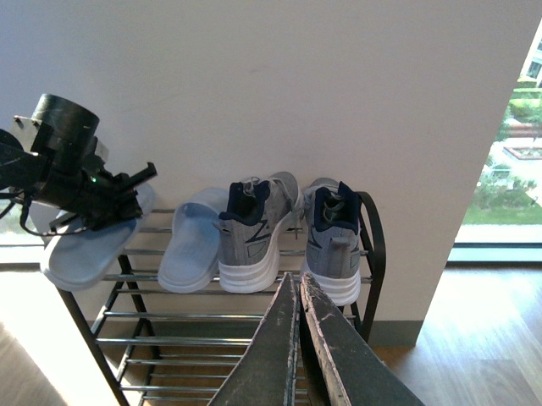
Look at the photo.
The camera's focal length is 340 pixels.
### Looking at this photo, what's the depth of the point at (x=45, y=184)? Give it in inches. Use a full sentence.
The z-distance from the camera to the point at (x=45, y=184) is 14.6 inches.

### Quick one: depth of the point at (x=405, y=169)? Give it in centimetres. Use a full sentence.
Looking through the camera, the point at (x=405, y=169) is about 61.5 centimetres away.

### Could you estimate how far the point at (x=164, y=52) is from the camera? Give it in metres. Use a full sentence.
The point at (x=164, y=52) has a depth from the camera of 0.518 metres.

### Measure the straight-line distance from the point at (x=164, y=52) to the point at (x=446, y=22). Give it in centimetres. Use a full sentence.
The vector from the point at (x=164, y=52) to the point at (x=446, y=22) has a length of 41.8 centimetres.

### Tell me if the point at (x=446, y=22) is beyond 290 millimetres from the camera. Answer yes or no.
yes

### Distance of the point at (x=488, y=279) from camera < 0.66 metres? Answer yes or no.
no

